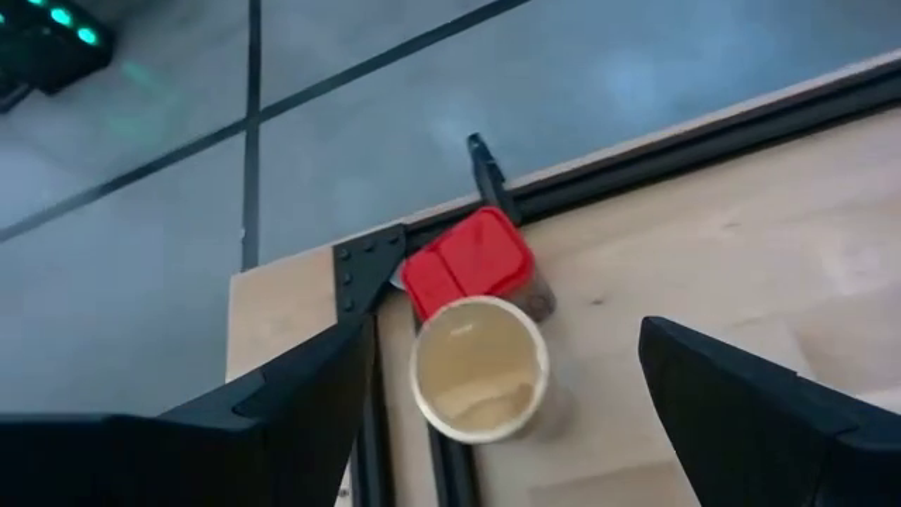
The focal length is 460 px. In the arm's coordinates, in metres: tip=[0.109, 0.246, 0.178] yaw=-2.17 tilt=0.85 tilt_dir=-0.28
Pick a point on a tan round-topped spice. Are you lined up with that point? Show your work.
Tan round-topped spice: pixel (477, 369)
Going straight down, the gripper lands at: (548, 387)
Offset right in the picture ~ -0.028 m
Offset up in the picture ~ 0.009 m
Picture right, in the arm's axes = (cos(yaw), sin(yaw)) = (cos(-2.17), sin(-2.17)) = (-0.564, -0.826)
Picture up, in the arm's axes = (-sin(yaw), cos(yaw)) = (0.826, -0.564)
Move = offset right * picture right + offset up * picture up = -0.028 * (-0.564, -0.826) + 0.009 * (0.826, -0.564) = (0.023, 0.018) m
New position = tip + move = (0.109, 0.246) + (0.023, 0.018) = (0.132, 0.264) m
Distance to move = sqrt(0.023**2 + 0.018**2) = 0.029 m
Lined up (within 0.02 m)? 0.029 >= 0.02, so no
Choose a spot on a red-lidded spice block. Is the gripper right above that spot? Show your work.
Red-lidded spice block: pixel (469, 261)
Going straight down, the gripper lands at: (548, 387)
Offset right in the picture ~ -0.038 m
Offset up in the picture ~ 0.070 m
Picture right, in the arm's axes = (cos(yaw), sin(yaw)) = (cos(-2.17), sin(-2.17)) = (-0.564, -0.826)
Picture up, in the arm's axes = (-sin(yaw), cos(yaw)) = (0.826, -0.564)
Move = offset right * picture right + offset up * picture up = -0.038 * (-0.564, -0.826) + 0.070 * (0.826, -0.564) = (0.079, -0.008) m
New position = tip + move = (0.109, 0.246) + (0.079, -0.008) = (0.188, 0.238) m
Distance to move = sqrt(0.079**2 + (-0.008)**2) = 0.079 m
Lined up (within 0.02 m)? 0.079 >= 0.02, so no
